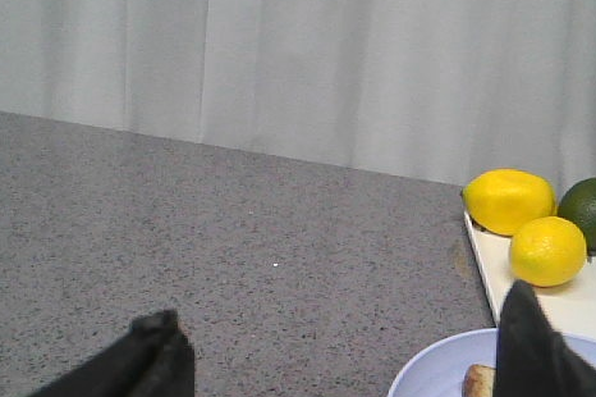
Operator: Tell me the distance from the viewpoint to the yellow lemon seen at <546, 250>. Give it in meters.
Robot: 0.502 m
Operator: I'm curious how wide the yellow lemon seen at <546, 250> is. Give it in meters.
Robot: 0.062 m
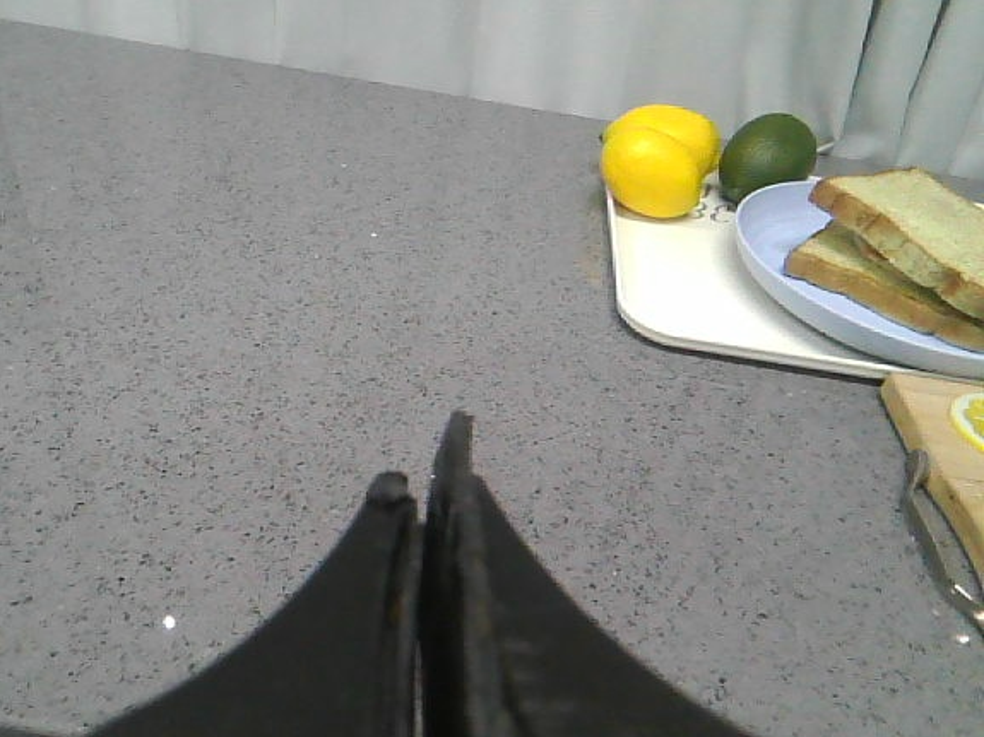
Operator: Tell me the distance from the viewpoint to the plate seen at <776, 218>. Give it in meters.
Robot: 0.629 m
